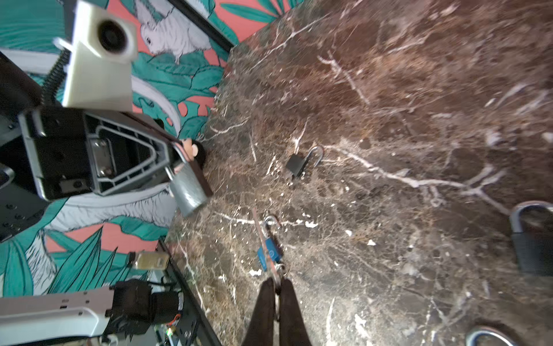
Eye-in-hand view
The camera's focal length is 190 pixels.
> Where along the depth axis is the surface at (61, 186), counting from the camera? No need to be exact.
Approx. 15 centimetres
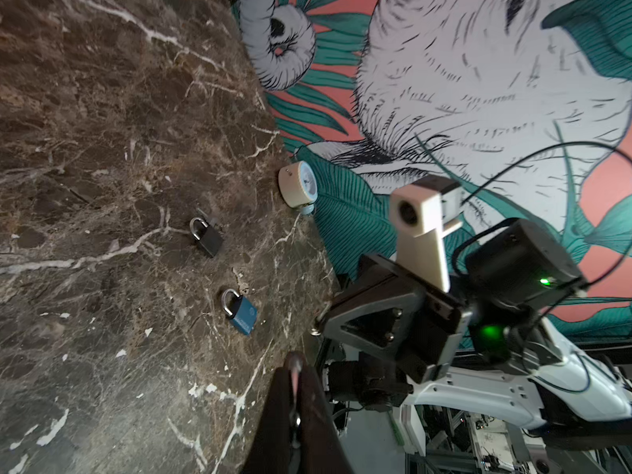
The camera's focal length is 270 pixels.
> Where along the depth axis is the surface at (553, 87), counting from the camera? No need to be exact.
Approx. 51 centimetres
